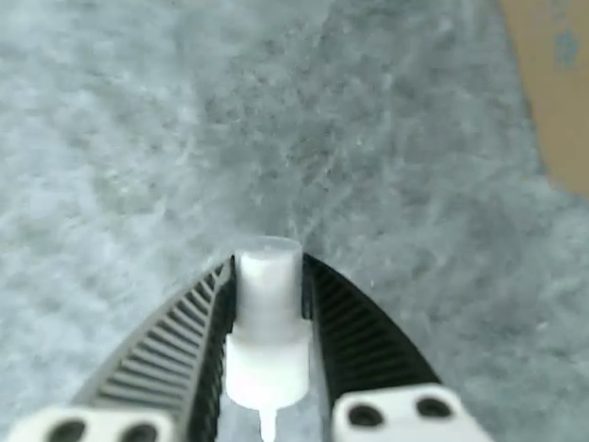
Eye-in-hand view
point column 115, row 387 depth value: 8.2 cm
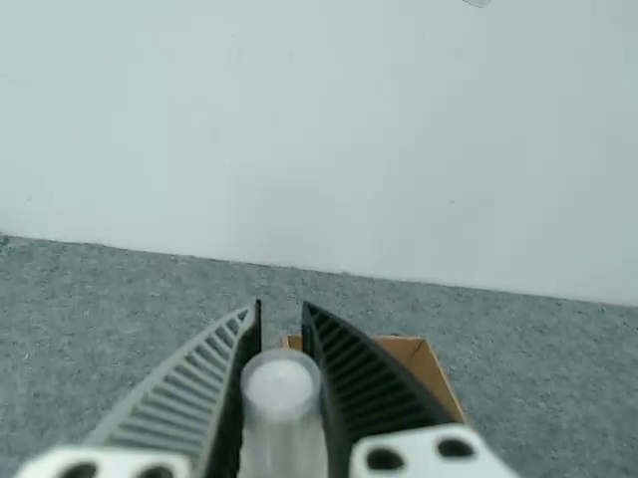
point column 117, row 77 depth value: 45.2 cm
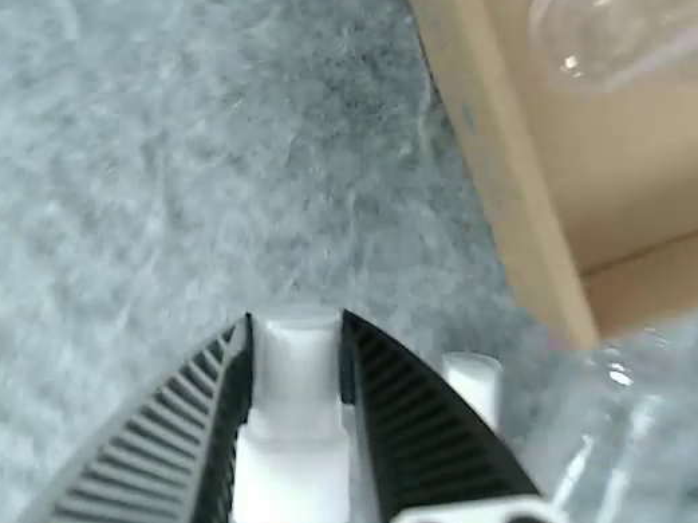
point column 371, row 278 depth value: 18.6 cm
